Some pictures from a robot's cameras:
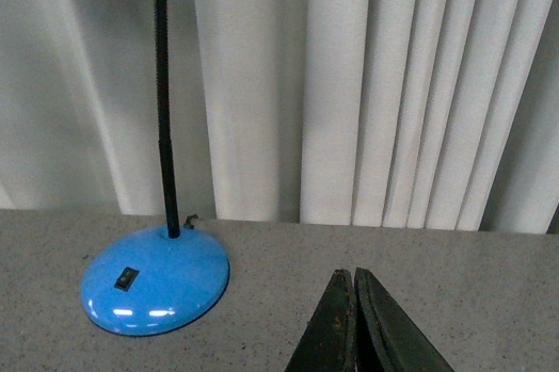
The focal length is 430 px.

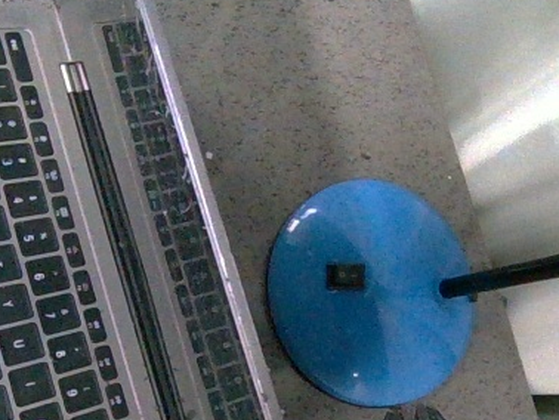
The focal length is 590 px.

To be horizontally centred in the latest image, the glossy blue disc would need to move left.
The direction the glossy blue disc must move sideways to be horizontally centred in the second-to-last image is right.
